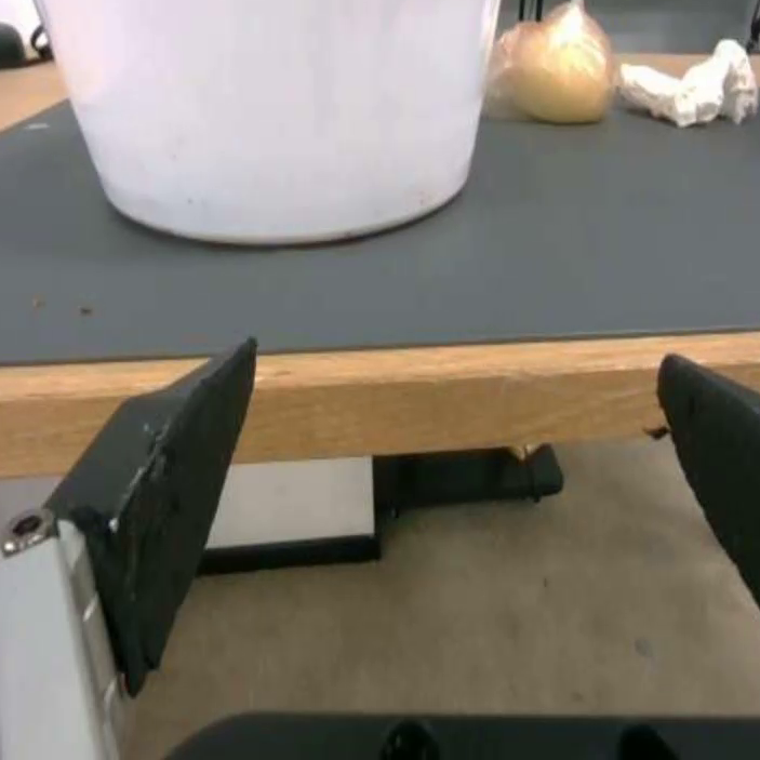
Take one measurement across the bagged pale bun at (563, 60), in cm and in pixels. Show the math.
True size ≈ 7.7 cm
Edges: (507, 60), (612, 60)
Size in the image = 612 - 507 = 105 px
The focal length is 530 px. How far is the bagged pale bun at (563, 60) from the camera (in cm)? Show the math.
Depth = focal length * true size / size in the image = 530 * 7.7 / 105 = 38.9 cm
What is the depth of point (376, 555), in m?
1.11
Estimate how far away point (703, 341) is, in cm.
17.8
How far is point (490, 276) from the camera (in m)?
0.21
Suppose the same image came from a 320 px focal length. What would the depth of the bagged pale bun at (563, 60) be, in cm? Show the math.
Depth = focal length * true size / size in the image = 320 * 7.7 / 105 = 23.5 cm
